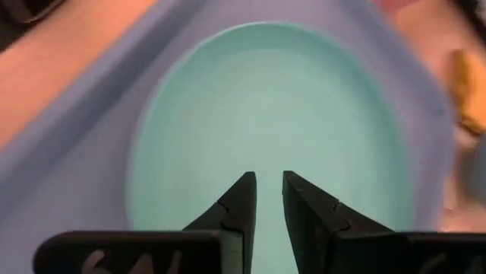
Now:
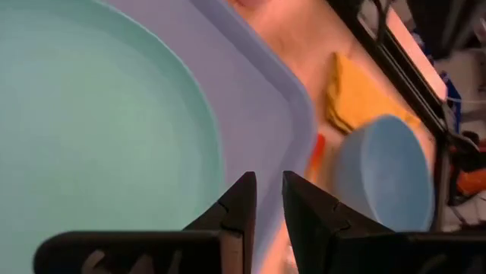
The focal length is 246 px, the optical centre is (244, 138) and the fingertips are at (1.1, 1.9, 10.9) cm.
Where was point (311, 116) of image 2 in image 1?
[449, 123]
